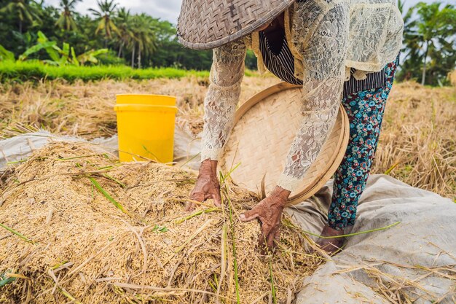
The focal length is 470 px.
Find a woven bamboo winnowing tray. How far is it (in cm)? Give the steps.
Location: (275, 142)
Opposite edges: (230, 136), (344, 151)
Size in pixels = sqrt((344 - 230)**2 + (151 - 136)**2) = 115 px
Actual size ~ 50.1 cm
Depth = focal length * actual size / size in pixels = 470 * 50.1 / 115 = 204.8 cm
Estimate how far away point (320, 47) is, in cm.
137.8
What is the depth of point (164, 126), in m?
2.335
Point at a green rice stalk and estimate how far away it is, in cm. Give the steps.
Location: (354, 233)
Opposite edges: (303, 232), (400, 222)
Size in pixels = sqrt((400 - 303)**2 + (232 - 222)**2) = 98 px
Actual size ~ 35.7 cm
Depth = focal length * actual size / size in pixels = 470 * 35.7 / 98 = 171.2 cm
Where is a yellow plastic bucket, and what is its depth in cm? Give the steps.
Location: (146, 127)
Opposite edges: (142, 94), (149, 159)
Size in pixels = sqrt((149 - 142)**2 + (159 - 94)**2) = 65 px
Actual size ~ 31.5 cm
Depth = focal length * actual size / size in pixels = 470 * 31.5 / 65 = 227.8 cm
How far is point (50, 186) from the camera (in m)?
1.587
